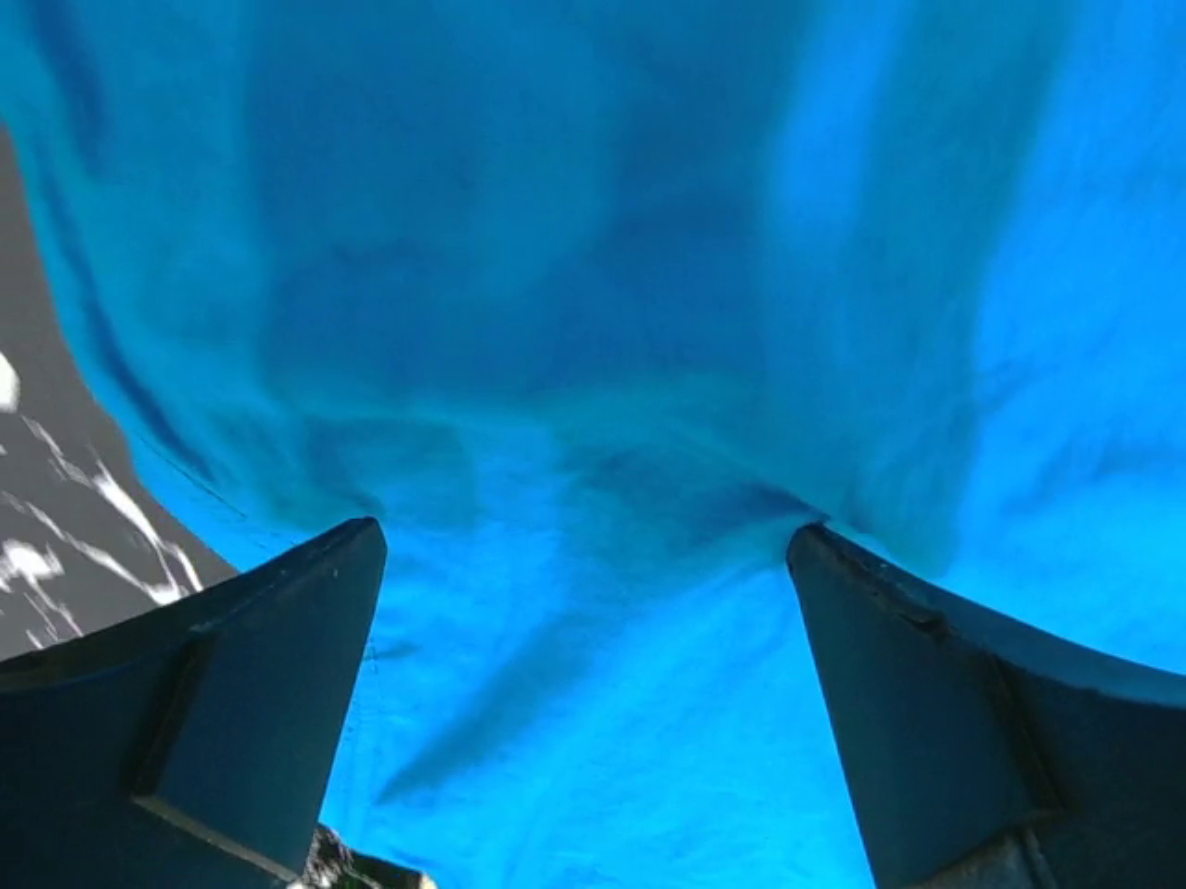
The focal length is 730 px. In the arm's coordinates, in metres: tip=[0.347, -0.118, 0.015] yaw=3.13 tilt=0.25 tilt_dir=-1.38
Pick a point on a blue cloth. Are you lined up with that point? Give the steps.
Blue cloth: pixel (603, 295)
Spot straight below the gripper: (586, 545)
Error right in the image ≈ 0.002 m
Error up in the image ≈ 0.055 m
Image right, in the arm's axes = (cos(yaw), sin(yaw)) = (cos(3.13), sin(3.13)) = (-1.000, 0.012)
Image up, in the arm's axes = (-sin(yaw), cos(yaw)) = (-0.012, -1.000)
Move = error right · image right + error up · image up = 0.002 · (-1.000, 0.012) + 0.055 · (-0.012, -1.000) = (-0.003, -0.055) m
New position = tip + move = (0.347, -0.118) + (-0.003, -0.055) = (0.344, -0.173) m
Distance to move = √((-0.003)² + (-0.055)²) = 0.055 m
Lined up (within 0.02 m)? 0.055 ≥ 0.02, so no
